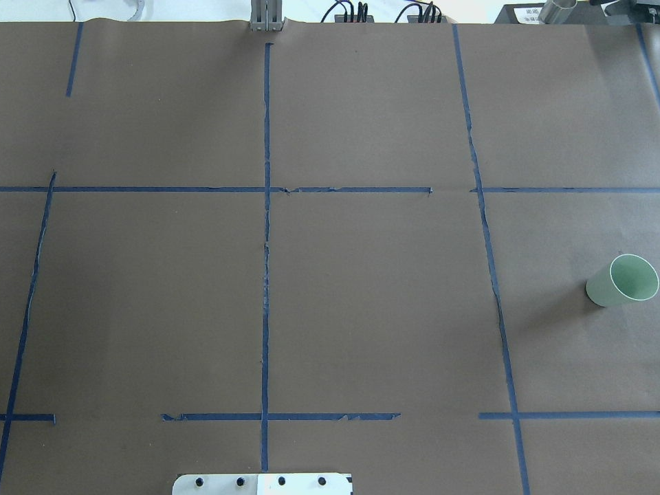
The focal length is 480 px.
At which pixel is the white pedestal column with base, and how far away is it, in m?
(226, 483), 0.710 m
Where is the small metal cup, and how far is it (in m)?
(551, 13), 1.077 m
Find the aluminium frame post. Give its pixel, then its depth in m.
(265, 15), 0.989 m
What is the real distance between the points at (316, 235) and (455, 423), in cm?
38.0
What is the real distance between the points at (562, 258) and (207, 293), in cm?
63.0
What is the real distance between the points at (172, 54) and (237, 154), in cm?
28.1
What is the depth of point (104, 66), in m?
0.989
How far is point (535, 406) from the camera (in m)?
0.764
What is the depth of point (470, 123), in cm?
95.2
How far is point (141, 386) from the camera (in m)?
0.770
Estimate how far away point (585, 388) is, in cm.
77.9
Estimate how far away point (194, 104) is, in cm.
96.9
